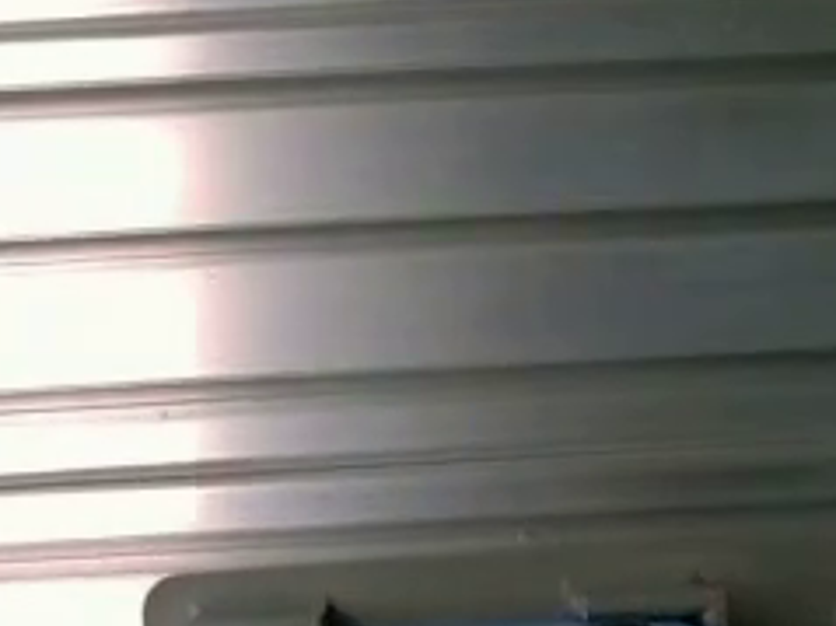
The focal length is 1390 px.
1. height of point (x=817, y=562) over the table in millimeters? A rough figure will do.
0
